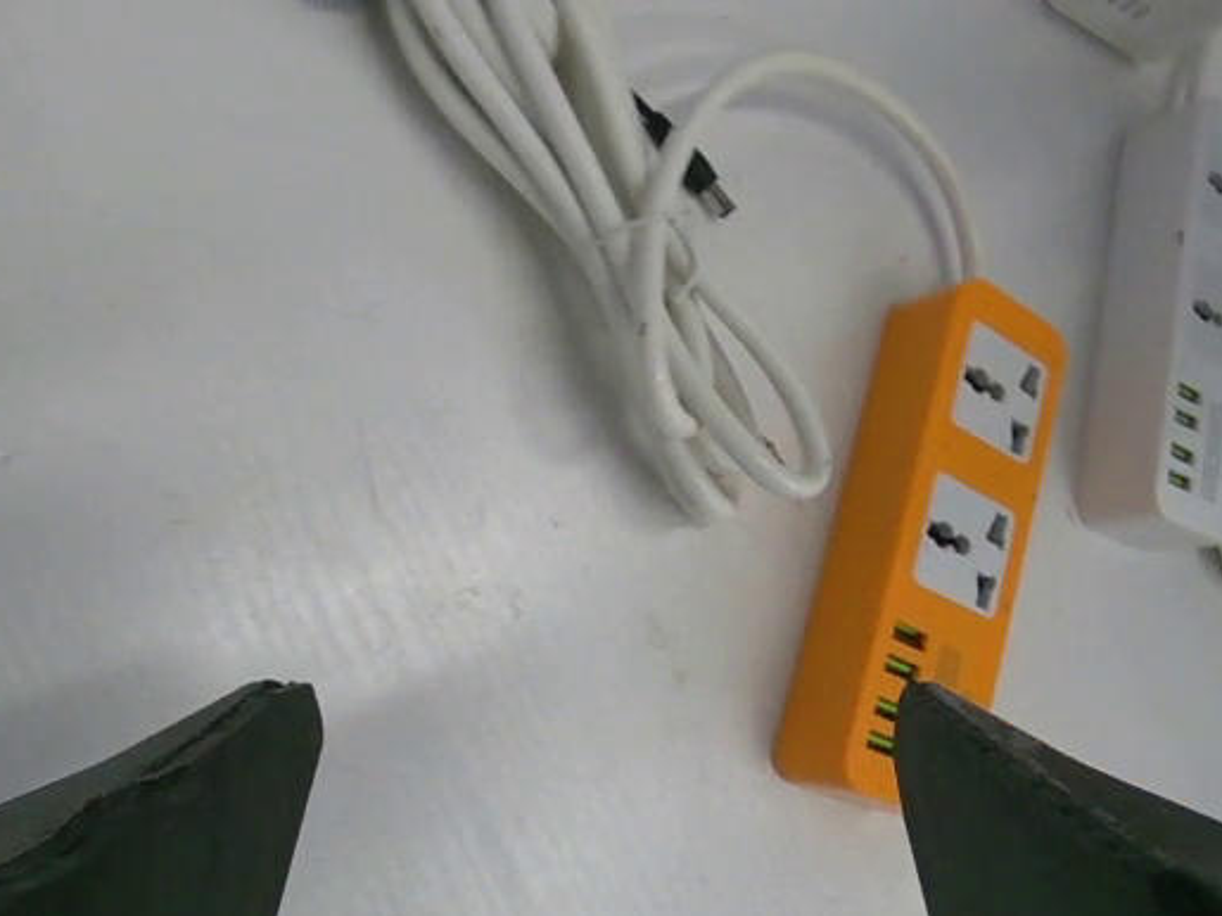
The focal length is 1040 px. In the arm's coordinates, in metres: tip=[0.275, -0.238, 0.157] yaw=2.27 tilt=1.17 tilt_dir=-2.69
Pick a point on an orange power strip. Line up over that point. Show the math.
Orange power strip: pixel (931, 535)
Spot straight below the gripper: (343, 724)
Gap right in the picture ≈ 0.155 m
Gap up in the picture ≈ 0.058 m
Picture right, in the arm's axes = (cos(yaw), sin(yaw)) = (cos(2.27), sin(2.27)) = (-0.644, 0.765)
Picture up, in the arm's axes = (-sin(yaw), cos(yaw)) = (-0.765, -0.644)
Move = gap right × picture right + gap up × picture up = 0.155 × (-0.644, 0.765) + 0.058 × (-0.765, -0.644) = (-0.144, 0.081) m
Target = tip + move = (0.275, -0.238) + (-0.144, 0.081) = (0.131, -0.157) m
Distance to move = √((-0.144)² + 0.081²) = 0.165 m
Lined up to begin with (within 0.02 m)? 0.165 ≥ 0.02, so no
